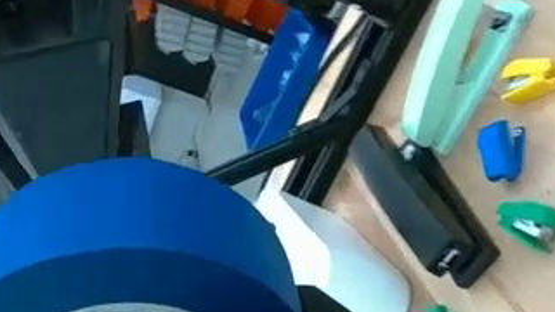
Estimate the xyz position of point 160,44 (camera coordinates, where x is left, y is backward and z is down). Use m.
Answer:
(0.553, -2.641, -0.518)

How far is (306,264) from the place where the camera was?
46.6 centimetres

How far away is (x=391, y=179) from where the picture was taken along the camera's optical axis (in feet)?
1.43

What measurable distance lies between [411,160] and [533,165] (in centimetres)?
10.5

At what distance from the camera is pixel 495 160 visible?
1.272 ft

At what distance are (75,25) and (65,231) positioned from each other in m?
0.06

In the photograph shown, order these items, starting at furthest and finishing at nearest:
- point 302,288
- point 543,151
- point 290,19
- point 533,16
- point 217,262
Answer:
1. point 290,19
2. point 533,16
3. point 543,151
4. point 302,288
5. point 217,262

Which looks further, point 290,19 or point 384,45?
point 290,19

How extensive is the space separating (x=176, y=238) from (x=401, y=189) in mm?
361

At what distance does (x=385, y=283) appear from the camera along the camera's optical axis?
0.44 meters

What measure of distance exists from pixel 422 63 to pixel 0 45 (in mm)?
376

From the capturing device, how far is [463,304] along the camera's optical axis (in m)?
0.39

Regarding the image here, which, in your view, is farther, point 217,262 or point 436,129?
point 436,129

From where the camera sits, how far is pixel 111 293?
0.07m

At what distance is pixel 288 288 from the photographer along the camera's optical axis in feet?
0.28

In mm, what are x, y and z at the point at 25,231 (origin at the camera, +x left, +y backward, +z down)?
(37, -78, 11)

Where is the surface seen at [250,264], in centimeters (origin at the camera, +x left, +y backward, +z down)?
(0.4, -8.2, 1.6)

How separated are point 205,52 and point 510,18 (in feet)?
7.71

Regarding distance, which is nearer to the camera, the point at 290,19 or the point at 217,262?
the point at 217,262

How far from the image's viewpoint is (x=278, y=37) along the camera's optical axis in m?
2.46

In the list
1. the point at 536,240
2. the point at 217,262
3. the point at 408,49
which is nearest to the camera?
the point at 217,262

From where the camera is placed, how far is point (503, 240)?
38.1cm

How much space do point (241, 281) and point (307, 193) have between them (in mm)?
551
